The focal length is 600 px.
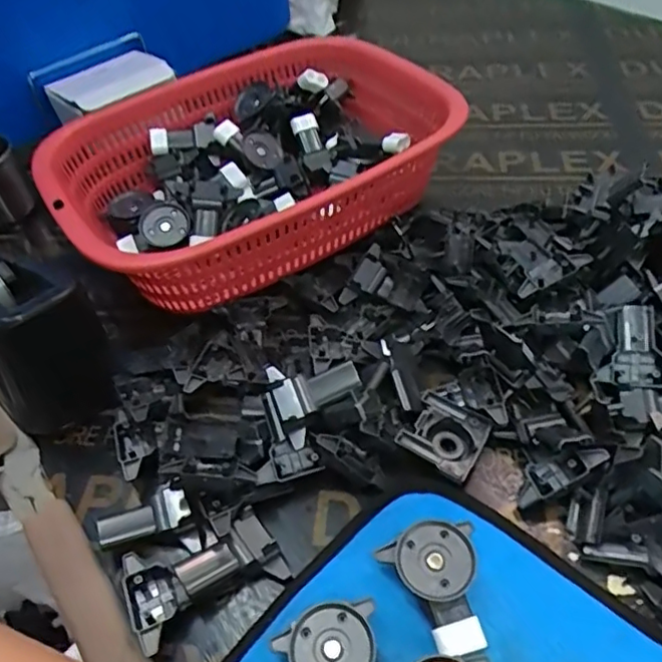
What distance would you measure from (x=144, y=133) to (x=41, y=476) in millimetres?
325

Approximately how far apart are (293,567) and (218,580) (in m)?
0.047

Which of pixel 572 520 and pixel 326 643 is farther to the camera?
pixel 572 520

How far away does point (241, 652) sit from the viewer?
0.328 meters

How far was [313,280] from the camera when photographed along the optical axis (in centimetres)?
50.4

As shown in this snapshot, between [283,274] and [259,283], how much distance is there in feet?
0.070

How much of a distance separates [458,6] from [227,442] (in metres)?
0.777

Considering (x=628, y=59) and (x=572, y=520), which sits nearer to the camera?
(x=572, y=520)

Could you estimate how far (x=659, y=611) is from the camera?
323 mm

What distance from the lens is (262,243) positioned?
44.8 centimetres

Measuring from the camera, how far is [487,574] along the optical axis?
13.25 inches

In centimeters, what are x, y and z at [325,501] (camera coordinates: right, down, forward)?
(-0.4, 10.9, 38.6)

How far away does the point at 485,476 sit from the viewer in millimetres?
391

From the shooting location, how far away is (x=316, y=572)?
13.95 inches

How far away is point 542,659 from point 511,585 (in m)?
0.038

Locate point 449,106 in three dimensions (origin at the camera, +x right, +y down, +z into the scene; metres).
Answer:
(0.098, -0.184, 0.497)

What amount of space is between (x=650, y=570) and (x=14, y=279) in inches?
17.58

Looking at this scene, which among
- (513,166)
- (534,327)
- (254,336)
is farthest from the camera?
(513,166)

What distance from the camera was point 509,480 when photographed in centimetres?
38.8

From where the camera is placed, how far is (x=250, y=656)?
32.4 centimetres

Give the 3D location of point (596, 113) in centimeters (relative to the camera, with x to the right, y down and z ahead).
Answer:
(28.6, -23.4, 65.2)

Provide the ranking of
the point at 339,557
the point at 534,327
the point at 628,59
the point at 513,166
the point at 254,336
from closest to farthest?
the point at 339,557 < the point at 534,327 < the point at 254,336 < the point at 513,166 < the point at 628,59

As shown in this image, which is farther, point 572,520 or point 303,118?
point 303,118
